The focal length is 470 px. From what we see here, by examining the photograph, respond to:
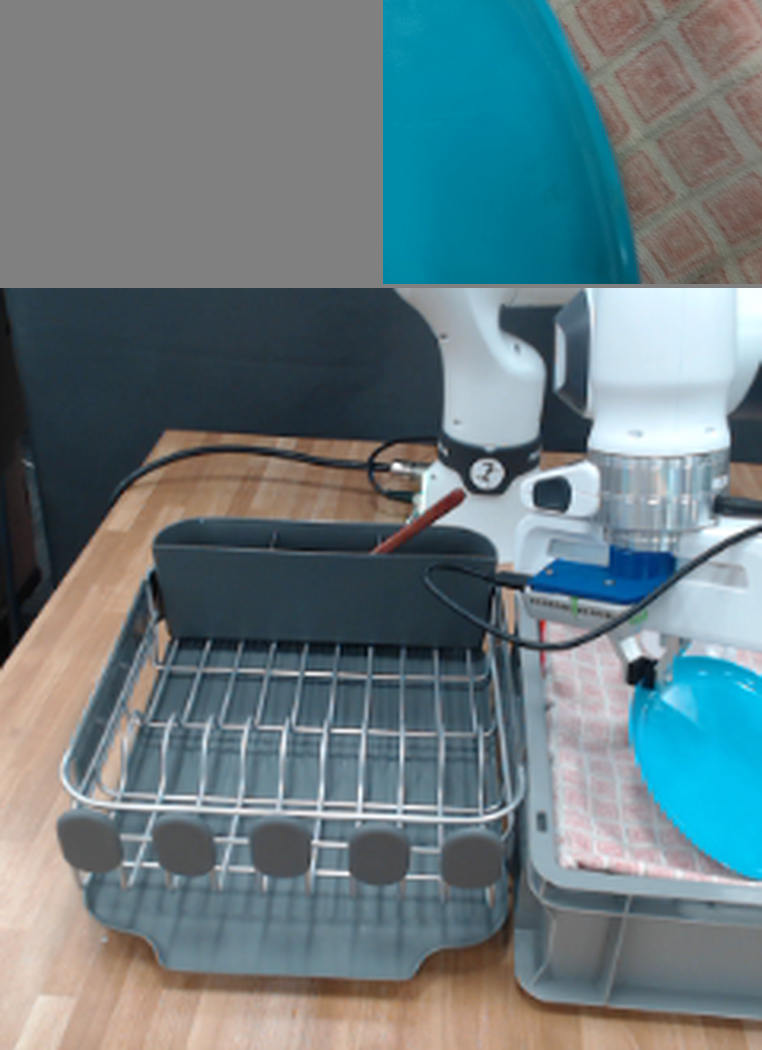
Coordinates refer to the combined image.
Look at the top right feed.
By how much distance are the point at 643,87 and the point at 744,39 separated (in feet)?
0.097

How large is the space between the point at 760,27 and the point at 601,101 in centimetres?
4.7

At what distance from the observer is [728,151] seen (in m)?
0.128

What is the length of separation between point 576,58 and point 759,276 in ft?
0.266

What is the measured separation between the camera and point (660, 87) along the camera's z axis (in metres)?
0.132

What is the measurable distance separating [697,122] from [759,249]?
0.040 meters

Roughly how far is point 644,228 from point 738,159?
34 mm

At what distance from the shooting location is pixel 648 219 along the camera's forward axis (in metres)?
0.140

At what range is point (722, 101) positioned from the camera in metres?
0.126

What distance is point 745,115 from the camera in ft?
0.406

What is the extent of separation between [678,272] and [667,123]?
4.6 centimetres

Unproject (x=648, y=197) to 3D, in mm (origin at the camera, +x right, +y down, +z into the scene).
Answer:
(22, 16, 138)

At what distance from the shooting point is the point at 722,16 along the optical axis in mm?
121

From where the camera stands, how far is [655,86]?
0.133 metres

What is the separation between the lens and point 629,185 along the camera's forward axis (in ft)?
0.455

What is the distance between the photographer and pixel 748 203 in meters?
0.131

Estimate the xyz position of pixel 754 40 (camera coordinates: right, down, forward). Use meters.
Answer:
(0.046, -0.025, 0.119)

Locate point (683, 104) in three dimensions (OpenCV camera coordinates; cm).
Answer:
(3.1, -1.0, 13.0)
